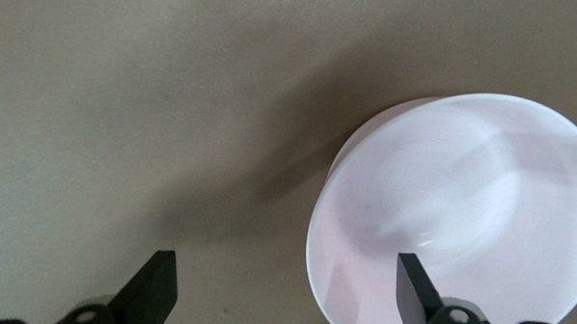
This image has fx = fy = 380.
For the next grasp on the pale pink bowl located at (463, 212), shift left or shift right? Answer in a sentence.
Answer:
Compared with the jaws, the pale pink bowl located at (463, 212) is off to the right.
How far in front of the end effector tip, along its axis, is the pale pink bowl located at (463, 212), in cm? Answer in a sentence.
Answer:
The forward offset of the pale pink bowl located at (463, 212) from the gripper's fingertips along the approach axis is 1.6 cm.
